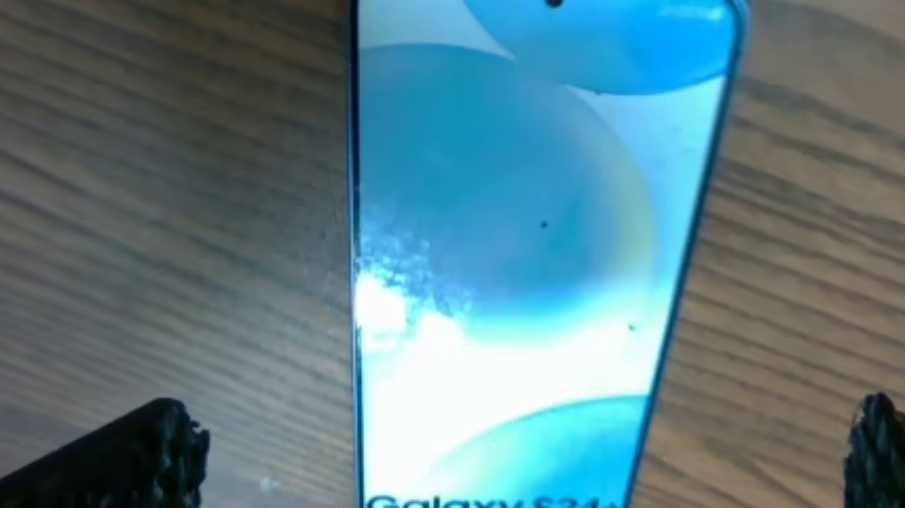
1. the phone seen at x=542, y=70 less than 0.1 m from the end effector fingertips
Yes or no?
yes
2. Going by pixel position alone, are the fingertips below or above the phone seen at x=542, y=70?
below
